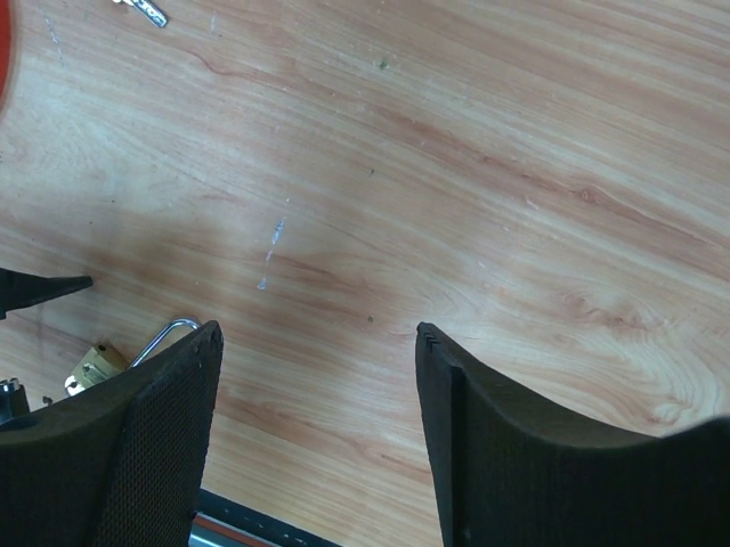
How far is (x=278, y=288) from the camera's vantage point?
28.0 centimetres

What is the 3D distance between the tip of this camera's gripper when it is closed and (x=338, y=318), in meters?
0.133

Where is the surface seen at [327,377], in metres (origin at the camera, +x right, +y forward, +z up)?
(-0.022, 0.290, -0.062)

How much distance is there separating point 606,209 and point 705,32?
3.57 inches

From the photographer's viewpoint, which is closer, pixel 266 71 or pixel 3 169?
pixel 266 71

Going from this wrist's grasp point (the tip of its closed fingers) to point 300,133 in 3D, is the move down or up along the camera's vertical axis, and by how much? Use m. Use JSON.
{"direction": "up", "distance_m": 0.093}

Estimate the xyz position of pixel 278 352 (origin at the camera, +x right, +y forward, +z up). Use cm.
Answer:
(-5.1, 28.9, -4.7)

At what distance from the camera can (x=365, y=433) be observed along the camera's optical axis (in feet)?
0.975

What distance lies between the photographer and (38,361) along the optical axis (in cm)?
30.2

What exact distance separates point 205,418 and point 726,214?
0.267 meters

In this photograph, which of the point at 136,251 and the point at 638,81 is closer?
the point at 638,81

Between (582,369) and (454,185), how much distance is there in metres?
0.126

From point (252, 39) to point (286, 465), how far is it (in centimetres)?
24.9

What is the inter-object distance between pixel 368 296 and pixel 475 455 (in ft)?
0.628

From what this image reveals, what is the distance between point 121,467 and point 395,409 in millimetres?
227

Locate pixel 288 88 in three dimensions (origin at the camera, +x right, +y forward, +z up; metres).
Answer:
(-0.041, 0.255, 0.097)

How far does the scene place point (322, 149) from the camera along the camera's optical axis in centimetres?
26.1

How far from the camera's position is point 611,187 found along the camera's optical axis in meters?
0.256

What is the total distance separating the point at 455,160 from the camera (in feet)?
0.846

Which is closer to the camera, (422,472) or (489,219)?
(489,219)

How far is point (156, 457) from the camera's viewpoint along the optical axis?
0.094 meters

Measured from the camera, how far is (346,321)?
0.282 meters

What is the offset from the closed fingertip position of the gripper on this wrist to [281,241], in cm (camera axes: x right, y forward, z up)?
(-3.4, 12.5, 3.7)

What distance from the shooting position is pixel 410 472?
30.1cm

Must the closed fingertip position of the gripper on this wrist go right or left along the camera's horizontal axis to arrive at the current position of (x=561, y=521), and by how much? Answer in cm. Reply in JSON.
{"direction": "right", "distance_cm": 3.7}
